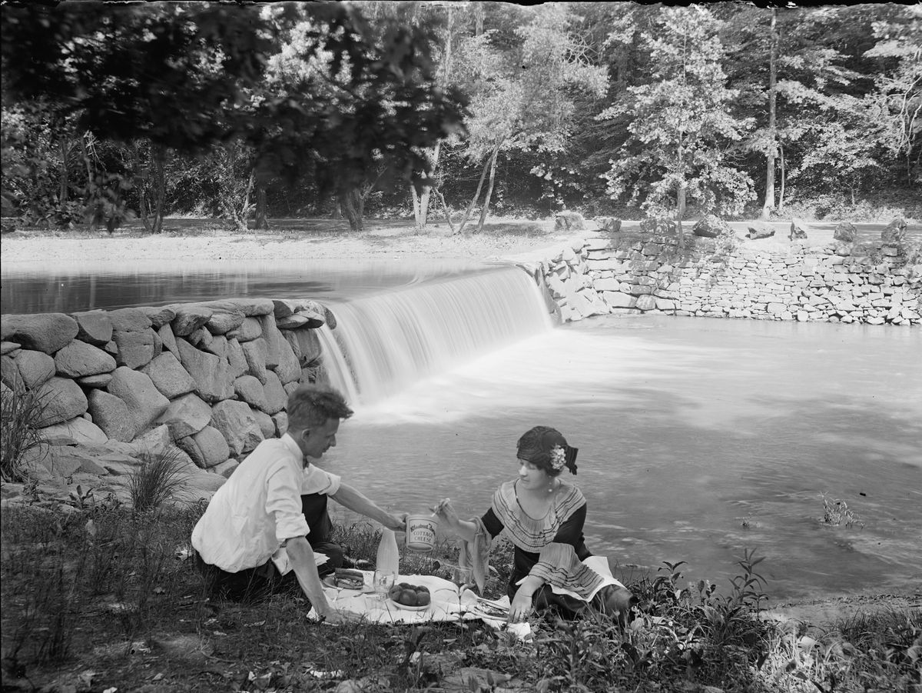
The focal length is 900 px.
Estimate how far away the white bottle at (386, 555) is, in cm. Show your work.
Opposite edges: (388, 528), (385, 575)
Actual size ≈ 19.8 cm
Apparent size = sqrt((388 - 385)^2 + (575 - 528)^2) = 47 px
Distance = focal length * actual size / apparent size = 900 * 19.8 / 47 = 379.1 cm
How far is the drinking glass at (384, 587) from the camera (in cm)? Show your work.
Opposite edges: (379, 570), (379, 600)
Actual size ≈ 12.5 cm
Apparent size = 600 - 570 = 30 px
Distance = focal length * actual size / apparent size = 900 * 12.5 / 30 = 375.0 cm
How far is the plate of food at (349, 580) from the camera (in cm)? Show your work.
Opposite edges: (334, 578), (364, 580)
Actual size ≈ 12.7 cm
Apparent size = sqrt((364 - 334)^2 + (580 - 578)^2) = 30 px
Distance = focal length * actual size / apparent size = 900 * 12.7 / 30 = 381.0 cm
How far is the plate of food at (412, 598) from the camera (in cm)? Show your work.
Opposite edges: (388, 593), (431, 599)
Actual size ≈ 17.2 cm
Apparent size = sqrt((431 - 388)^2 + (599 - 593)^2) = 43 px
Distance = focal length * actual size / apparent size = 900 * 17.2 / 43 = 360.0 cm
